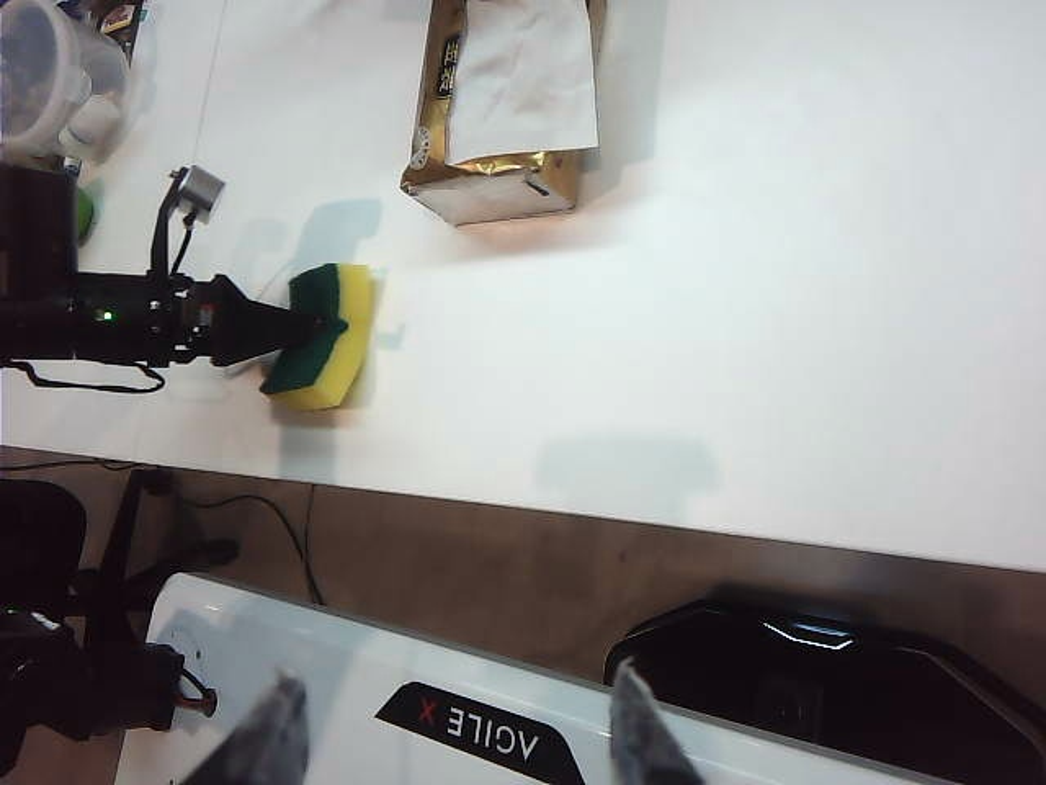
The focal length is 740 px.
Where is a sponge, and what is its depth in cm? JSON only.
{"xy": [329, 336], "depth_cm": 51.9}
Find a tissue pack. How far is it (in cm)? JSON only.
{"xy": [499, 115], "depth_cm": 41.0}
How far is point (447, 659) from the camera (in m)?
0.436
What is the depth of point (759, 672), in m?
0.955
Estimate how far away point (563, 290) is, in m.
0.434
